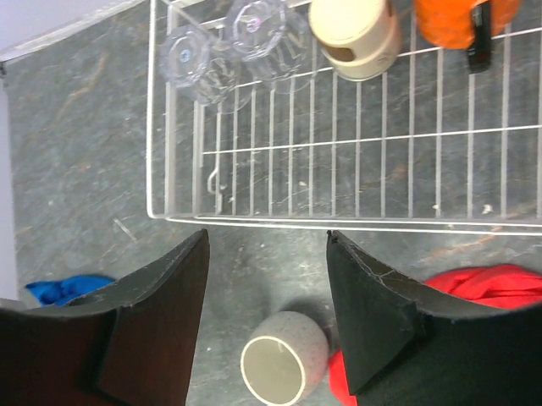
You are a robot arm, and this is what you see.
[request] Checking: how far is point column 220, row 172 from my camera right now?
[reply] 491 millimeters.
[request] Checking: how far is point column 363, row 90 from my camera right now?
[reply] 396 millimeters.
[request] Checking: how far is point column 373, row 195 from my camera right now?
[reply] 393 millimeters.
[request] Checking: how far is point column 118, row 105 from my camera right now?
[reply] 588 millimeters.
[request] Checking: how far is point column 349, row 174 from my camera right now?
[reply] 406 millimeters.
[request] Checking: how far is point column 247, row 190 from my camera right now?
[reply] 470 millimeters.
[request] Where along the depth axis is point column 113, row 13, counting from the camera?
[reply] 590 millimeters.
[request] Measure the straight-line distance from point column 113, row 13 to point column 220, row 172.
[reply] 377 millimeters.
